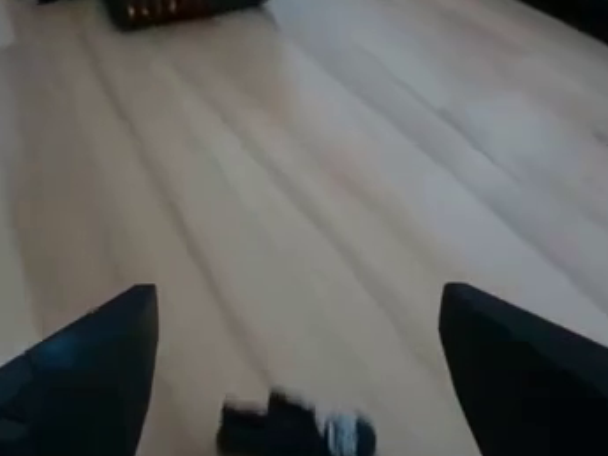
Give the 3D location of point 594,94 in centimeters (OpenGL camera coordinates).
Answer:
(13.3, 6.2, -27.8)

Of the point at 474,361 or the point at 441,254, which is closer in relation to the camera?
the point at 474,361

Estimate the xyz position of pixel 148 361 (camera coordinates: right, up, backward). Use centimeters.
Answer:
(-2.8, -2.4, -10.1)

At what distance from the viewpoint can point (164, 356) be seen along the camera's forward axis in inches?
6.13

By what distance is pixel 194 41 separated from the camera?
293 mm

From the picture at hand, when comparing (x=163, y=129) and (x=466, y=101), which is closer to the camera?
(x=163, y=129)

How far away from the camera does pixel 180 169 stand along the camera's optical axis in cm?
21.5

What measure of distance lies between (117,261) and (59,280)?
0.062 ft

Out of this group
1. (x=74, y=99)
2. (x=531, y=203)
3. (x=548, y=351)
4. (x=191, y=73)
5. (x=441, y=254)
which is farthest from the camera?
(x=191, y=73)

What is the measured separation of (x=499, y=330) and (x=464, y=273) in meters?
0.100

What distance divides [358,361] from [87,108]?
16.2cm

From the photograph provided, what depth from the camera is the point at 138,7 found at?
0.896 ft

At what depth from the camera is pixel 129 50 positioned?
11.04 inches

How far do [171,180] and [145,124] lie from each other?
0.133 feet

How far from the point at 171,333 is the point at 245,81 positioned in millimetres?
144

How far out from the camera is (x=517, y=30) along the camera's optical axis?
32.4 centimetres

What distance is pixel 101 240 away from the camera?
0.185 metres

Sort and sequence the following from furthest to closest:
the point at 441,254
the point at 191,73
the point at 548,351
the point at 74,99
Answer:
the point at 191,73, the point at 74,99, the point at 441,254, the point at 548,351

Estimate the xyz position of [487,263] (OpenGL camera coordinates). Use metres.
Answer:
(0.058, -0.011, -0.193)

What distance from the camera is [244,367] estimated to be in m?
0.156

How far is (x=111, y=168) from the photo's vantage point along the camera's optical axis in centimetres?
21.2

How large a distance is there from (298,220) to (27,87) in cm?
14.8

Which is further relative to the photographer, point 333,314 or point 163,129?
point 163,129
